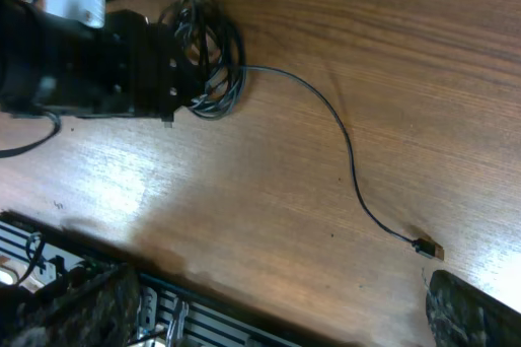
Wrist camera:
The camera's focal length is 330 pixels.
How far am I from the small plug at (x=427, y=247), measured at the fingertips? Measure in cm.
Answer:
26.9
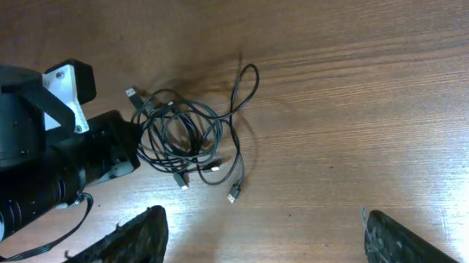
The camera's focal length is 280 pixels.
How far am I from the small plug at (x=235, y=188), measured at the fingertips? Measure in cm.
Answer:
32.3
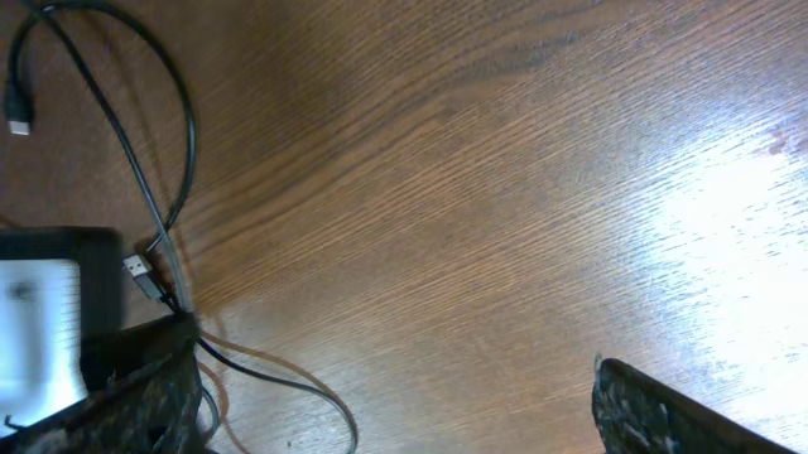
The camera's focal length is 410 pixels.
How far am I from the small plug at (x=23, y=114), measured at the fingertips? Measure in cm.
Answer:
25.4
